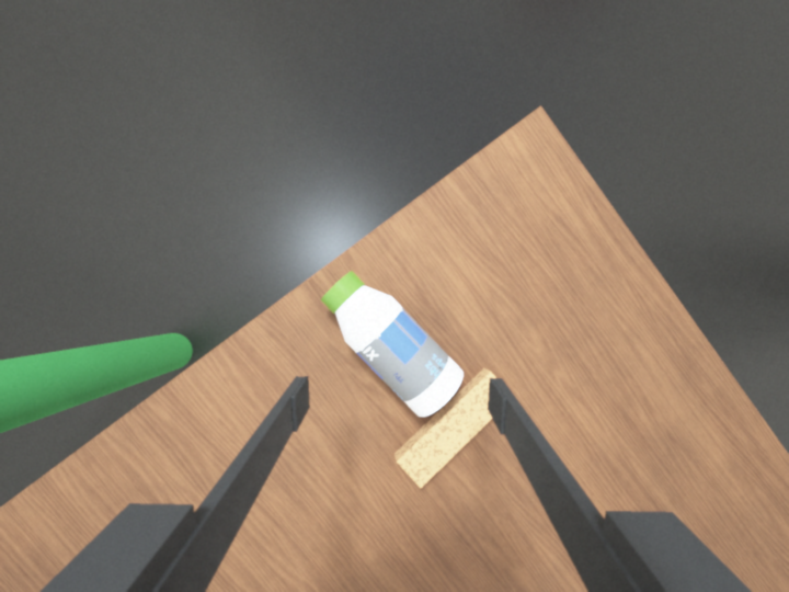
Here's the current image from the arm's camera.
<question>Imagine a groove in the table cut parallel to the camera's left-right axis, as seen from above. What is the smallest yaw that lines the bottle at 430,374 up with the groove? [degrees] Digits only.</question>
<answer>46</answer>
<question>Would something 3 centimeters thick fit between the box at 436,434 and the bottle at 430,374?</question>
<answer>no</answer>
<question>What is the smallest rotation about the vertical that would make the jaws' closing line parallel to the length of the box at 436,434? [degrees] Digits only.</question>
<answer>42</answer>
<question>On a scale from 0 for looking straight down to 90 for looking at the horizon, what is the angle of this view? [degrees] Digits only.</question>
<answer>7</answer>
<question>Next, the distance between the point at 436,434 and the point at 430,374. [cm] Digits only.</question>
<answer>6</answer>
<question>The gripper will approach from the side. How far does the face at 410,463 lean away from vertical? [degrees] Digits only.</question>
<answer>90</answer>
